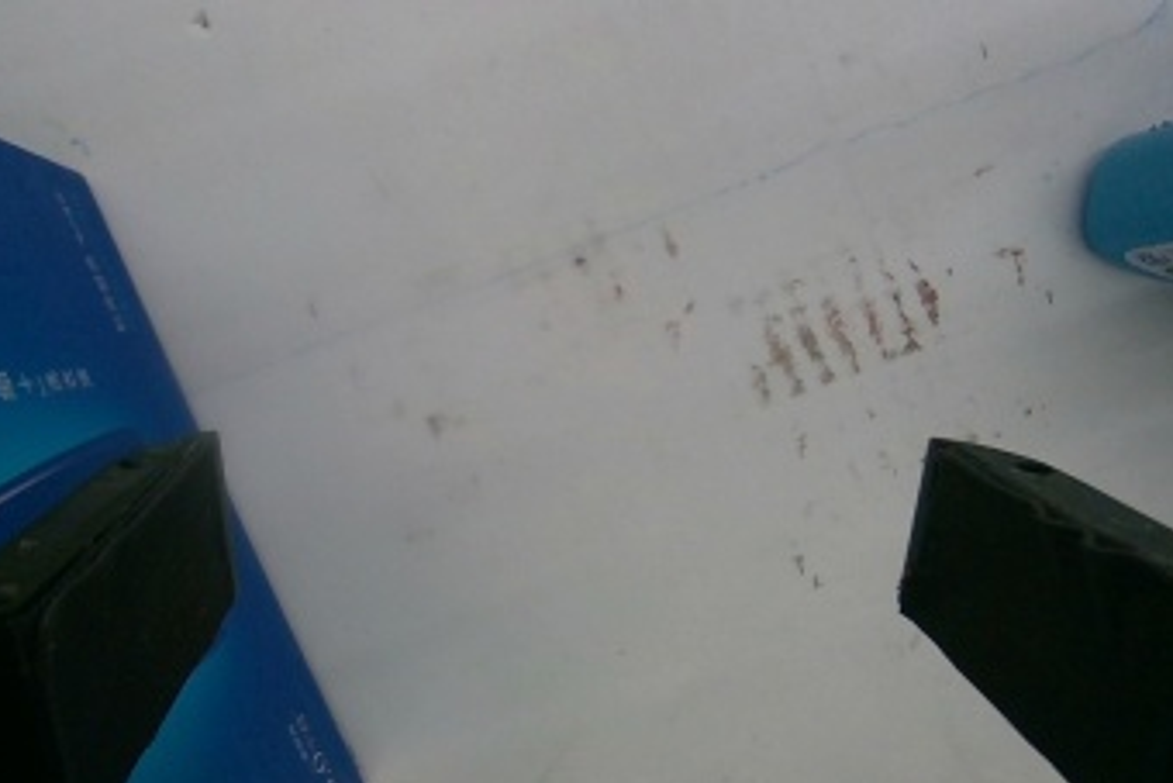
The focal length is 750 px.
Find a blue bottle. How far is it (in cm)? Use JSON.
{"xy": [1154, 201], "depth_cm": 23.1}
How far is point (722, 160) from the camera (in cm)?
25.8
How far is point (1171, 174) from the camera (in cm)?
22.4
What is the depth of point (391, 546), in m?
0.273
